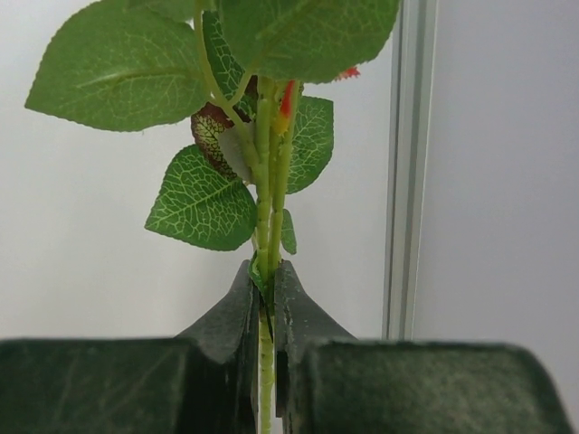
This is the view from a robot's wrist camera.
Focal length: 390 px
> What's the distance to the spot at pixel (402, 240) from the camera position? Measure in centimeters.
50.4 centimeters
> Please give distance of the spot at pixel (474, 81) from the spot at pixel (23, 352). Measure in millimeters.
434 millimeters
